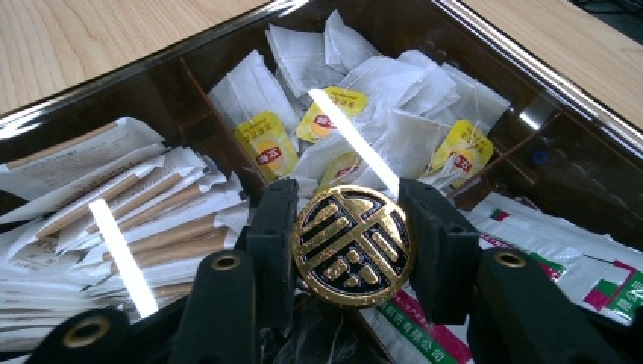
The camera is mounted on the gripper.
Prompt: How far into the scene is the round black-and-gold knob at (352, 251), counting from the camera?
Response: It's about 86mm away.

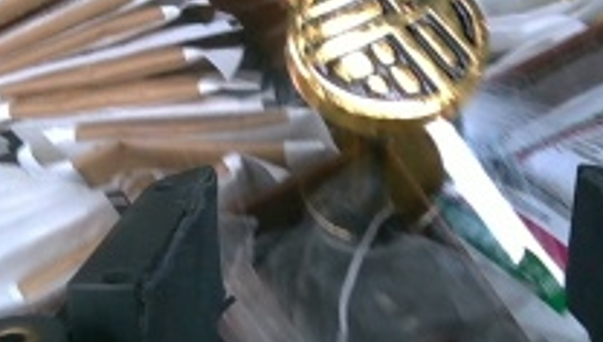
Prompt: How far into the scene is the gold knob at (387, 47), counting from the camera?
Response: It's about 100mm away.

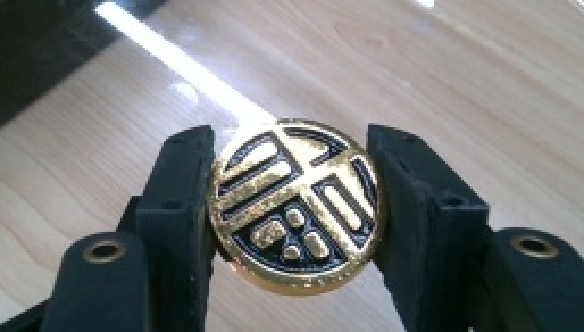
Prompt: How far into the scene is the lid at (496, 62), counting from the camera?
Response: It's about 273mm away.

